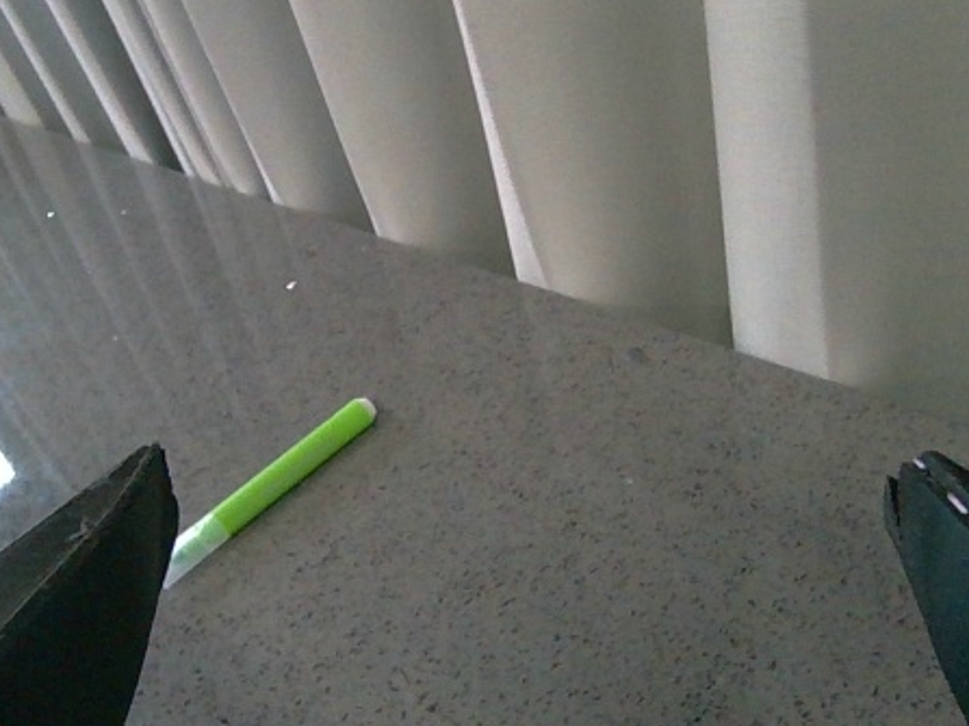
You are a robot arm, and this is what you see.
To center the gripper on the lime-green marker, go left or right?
left
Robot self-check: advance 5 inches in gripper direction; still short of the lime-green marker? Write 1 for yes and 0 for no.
1
